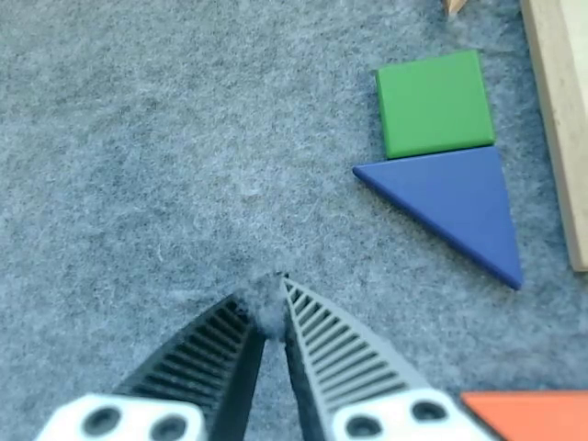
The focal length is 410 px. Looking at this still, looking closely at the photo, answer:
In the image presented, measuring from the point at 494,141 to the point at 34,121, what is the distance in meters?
0.20

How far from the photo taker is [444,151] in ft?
0.45

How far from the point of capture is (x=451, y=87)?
5.47 inches

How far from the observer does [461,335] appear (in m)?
0.13

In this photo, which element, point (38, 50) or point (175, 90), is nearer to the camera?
point (175, 90)

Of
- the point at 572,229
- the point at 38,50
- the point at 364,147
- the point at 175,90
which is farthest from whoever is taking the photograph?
the point at 38,50

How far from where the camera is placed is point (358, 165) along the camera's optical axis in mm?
145

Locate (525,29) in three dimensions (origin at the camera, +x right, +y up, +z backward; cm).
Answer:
(8.2, 6.8, -14.8)

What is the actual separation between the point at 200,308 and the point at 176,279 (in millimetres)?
15

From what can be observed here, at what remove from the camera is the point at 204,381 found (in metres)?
0.09

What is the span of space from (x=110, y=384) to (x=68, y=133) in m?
0.11

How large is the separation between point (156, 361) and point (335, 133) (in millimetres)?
103

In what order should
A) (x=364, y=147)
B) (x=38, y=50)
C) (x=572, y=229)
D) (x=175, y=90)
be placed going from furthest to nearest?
(x=38, y=50)
(x=175, y=90)
(x=364, y=147)
(x=572, y=229)

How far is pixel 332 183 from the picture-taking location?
154 millimetres

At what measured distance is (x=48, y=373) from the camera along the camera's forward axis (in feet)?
0.55

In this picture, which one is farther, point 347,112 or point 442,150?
point 347,112

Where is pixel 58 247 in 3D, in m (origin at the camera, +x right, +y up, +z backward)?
(-0.101, -0.011, -0.178)

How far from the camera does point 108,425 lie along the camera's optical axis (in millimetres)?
73

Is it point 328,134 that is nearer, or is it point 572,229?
point 572,229

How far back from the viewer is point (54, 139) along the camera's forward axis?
0.19m

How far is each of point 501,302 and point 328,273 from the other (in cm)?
5.6

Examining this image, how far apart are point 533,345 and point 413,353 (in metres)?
0.04

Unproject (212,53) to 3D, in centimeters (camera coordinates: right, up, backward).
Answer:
(-3.5, 7.2, -17.9)
